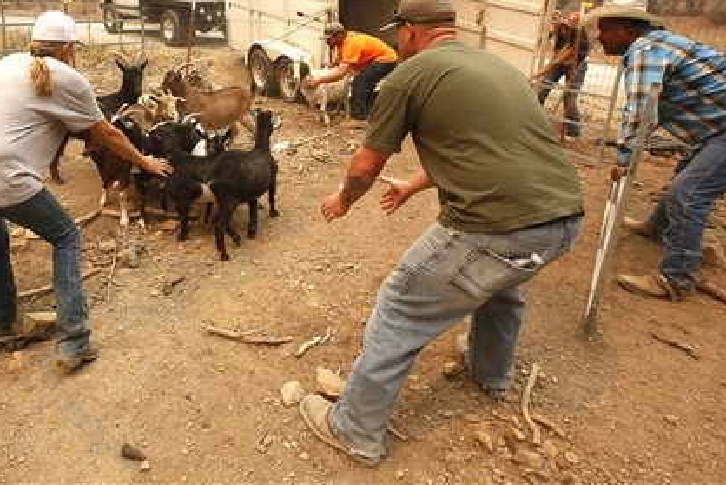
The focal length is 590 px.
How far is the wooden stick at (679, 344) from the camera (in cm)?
386.7
